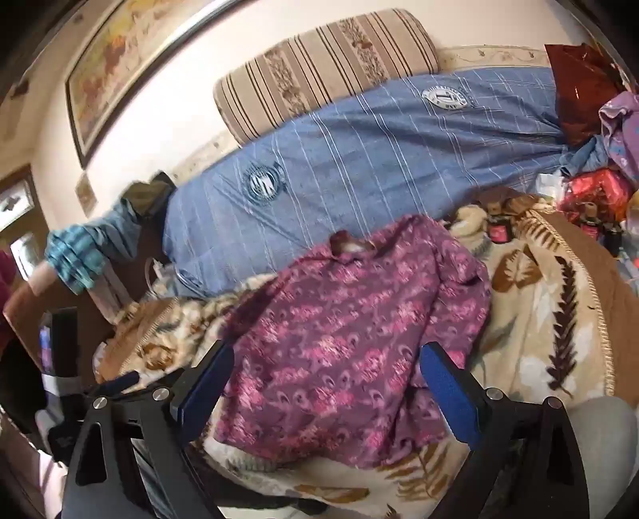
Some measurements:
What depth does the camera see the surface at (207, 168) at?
762 mm
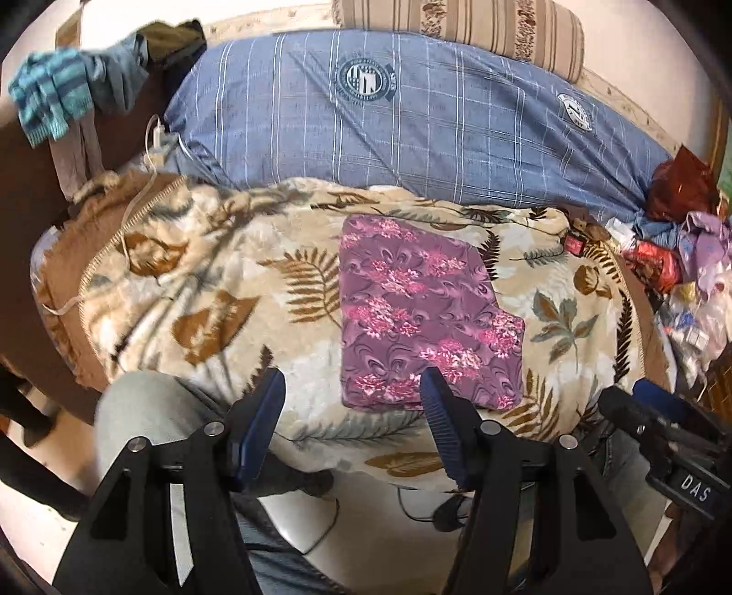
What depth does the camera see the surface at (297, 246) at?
466 mm
